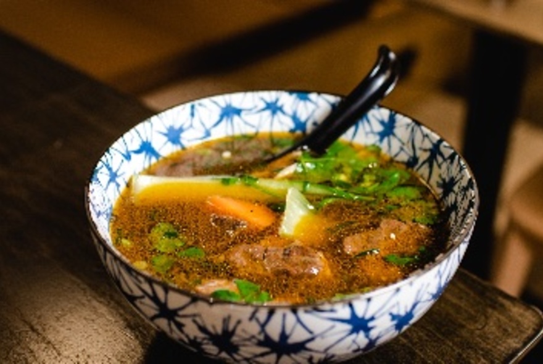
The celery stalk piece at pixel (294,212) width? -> A gripper closing on the celery stalk piece at pixel (294,212) needs an opening of about 14mm.
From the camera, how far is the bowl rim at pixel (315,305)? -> The estimated depth of the bowl rim at pixel (315,305) from the camera is 463mm.
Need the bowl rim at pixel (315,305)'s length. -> The maximum extent of the bowl rim at pixel (315,305) is roughly 172mm.
